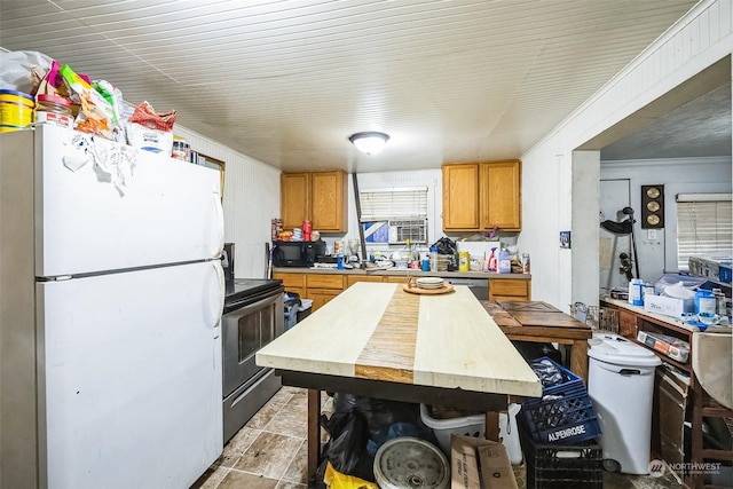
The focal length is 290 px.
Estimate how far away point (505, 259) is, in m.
3.459
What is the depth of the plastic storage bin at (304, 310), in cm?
344.0
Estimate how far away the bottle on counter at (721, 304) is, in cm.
176.2
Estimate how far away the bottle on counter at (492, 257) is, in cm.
363.7
